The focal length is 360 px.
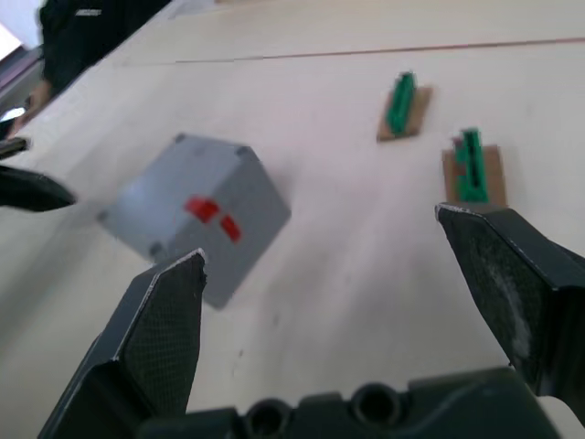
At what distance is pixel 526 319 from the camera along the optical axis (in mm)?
67

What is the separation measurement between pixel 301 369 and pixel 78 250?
0.707 feet

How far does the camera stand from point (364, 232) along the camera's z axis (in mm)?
178

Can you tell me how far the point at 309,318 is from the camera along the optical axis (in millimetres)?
158

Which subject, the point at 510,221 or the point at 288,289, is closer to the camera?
the point at 510,221

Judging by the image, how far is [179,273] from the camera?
88mm

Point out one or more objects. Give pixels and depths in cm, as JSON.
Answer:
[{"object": "box", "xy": [197, 210], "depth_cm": 15.5}]

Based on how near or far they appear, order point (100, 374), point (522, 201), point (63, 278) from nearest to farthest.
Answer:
point (100, 374) < point (522, 201) < point (63, 278)

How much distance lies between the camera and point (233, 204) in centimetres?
17.2

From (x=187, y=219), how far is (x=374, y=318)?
3.47 inches

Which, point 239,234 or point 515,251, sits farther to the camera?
point 239,234

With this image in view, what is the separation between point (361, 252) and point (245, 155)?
0.072 meters

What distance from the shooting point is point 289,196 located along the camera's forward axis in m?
0.215

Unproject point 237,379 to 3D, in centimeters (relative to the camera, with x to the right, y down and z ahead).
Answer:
(-2.4, 6.9, 15.2)

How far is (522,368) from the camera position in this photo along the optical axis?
69 millimetres

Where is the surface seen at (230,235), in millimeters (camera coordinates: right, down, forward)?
(-31, 9, 175)

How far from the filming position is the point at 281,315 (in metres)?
0.163

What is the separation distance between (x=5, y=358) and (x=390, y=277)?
0.798ft
